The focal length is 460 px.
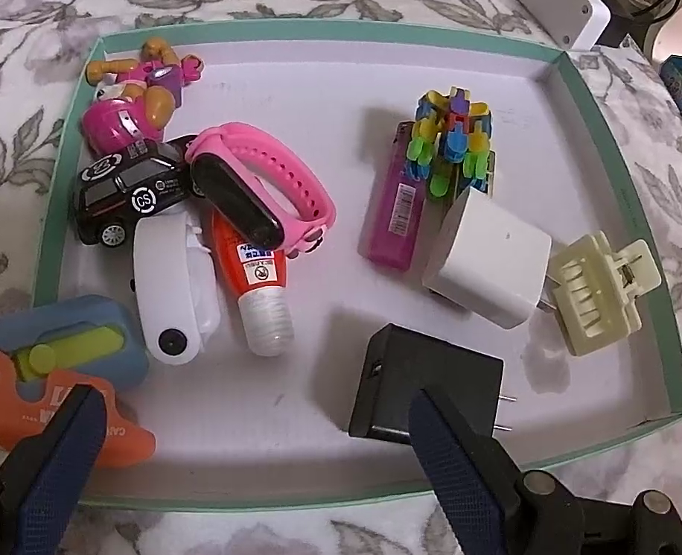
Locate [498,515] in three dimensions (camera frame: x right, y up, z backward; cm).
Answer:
(3.0, -4.2, -7.1)

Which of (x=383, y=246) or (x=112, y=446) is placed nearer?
(x=112, y=446)

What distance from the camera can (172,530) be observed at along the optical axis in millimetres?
153

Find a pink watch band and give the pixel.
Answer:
(264, 190)

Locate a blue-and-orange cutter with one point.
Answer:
(56, 361)

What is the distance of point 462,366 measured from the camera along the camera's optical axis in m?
0.17

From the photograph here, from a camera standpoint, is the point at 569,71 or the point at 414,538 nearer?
the point at 414,538

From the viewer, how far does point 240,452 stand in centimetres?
16.8

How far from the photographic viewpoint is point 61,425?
0.08 meters

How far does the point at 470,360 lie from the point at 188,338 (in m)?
0.10

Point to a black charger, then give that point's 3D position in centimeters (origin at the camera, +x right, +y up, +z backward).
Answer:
(406, 380), at (2.4, -3.6, -15.9)

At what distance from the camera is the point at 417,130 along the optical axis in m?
0.20

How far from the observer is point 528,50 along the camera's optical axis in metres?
0.25

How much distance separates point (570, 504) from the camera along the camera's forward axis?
70 mm

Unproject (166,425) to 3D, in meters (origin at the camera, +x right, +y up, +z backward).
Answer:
(-0.068, -0.060, -0.167)

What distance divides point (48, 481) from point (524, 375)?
0.19 meters

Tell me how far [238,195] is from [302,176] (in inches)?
1.80

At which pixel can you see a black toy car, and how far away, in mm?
(134, 194), 168 mm

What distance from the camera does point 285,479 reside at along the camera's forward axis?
0.549 feet

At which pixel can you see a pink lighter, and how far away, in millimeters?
[394,205], 205 millimeters

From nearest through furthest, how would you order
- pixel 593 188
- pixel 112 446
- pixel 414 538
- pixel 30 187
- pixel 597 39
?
pixel 112 446
pixel 414 538
pixel 30 187
pixel 593 188
pixel 597 39

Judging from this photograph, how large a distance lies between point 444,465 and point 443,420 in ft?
0.03

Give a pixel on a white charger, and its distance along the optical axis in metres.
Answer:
(488,264), 0.165 metres
